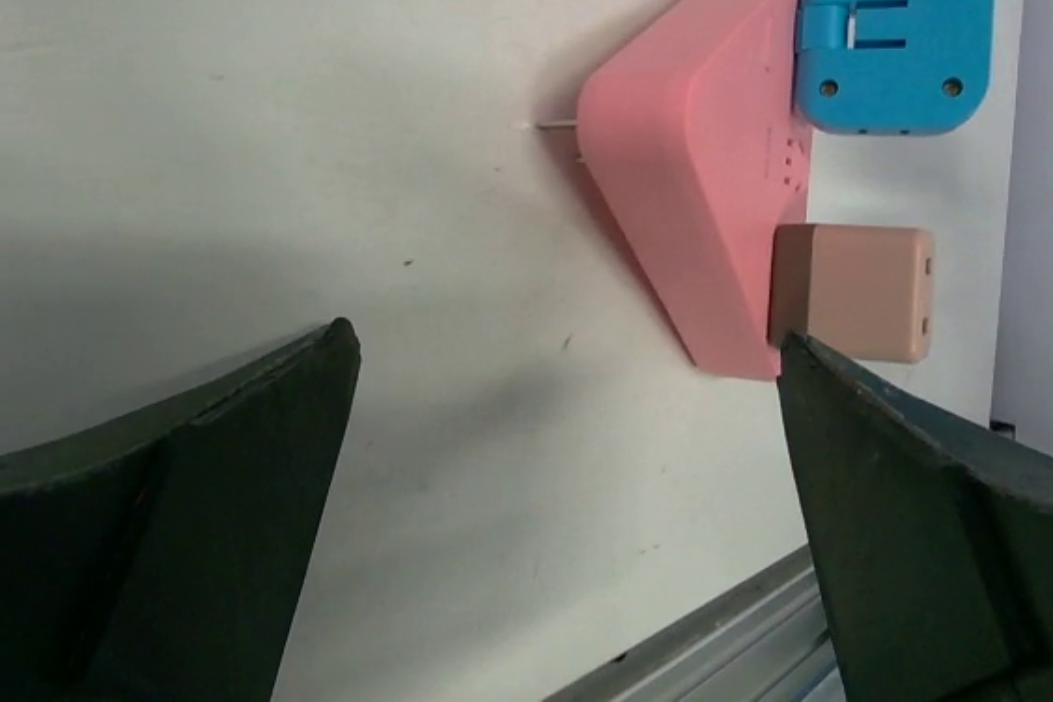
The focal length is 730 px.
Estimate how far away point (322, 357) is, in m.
0.130
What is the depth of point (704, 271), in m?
0.212
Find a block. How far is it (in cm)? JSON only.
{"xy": [697, 208], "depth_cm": 19.1}
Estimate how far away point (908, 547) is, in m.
0.087
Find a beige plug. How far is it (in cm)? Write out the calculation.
Location: (856, 295)
Edges: (771, 289), (933, 296)
Apparent size = sqrt((933 - 771)^2 + (296 - 289)^2) = 162 px
True size: about 4.8 cm
Depth = focal length * true size / apparent size = 730 * 4.8 / 162 = 21.6 cm
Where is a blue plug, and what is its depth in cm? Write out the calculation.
Location: (897, 27)
Edges: (798, 25), (994, 25)
Apparent size = 994 - 798 = 196 px
True size: about 5.7 cm
Depth = focal length * true size / apparent size = 730 * 5.7 / 196 = 21.2 cm
